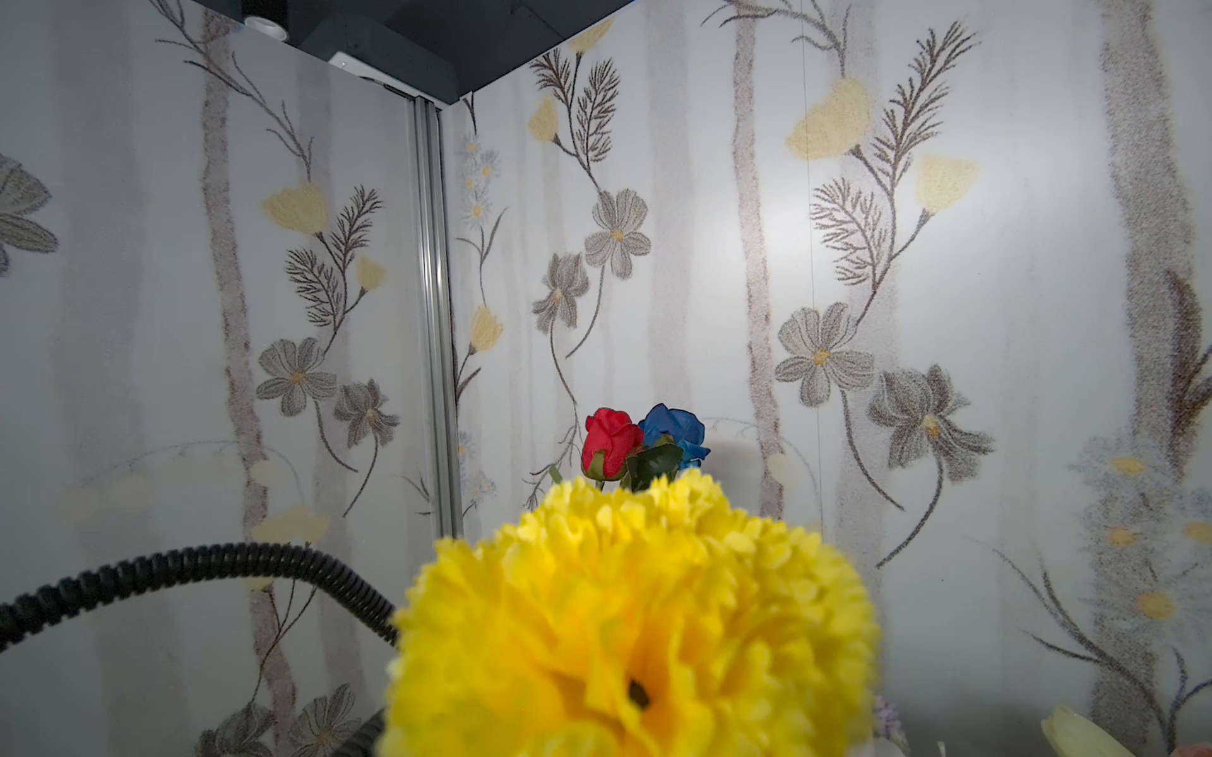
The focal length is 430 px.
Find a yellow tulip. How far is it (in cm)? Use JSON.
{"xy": [831, 130], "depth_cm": 43.6}
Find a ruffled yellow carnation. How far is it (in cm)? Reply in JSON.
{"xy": [709, 637], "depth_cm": 6.5}
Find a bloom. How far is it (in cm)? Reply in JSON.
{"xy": [818, 364], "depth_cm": 45.1}
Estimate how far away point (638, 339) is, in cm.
56.4
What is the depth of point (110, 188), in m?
0.456
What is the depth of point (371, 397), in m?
0.669
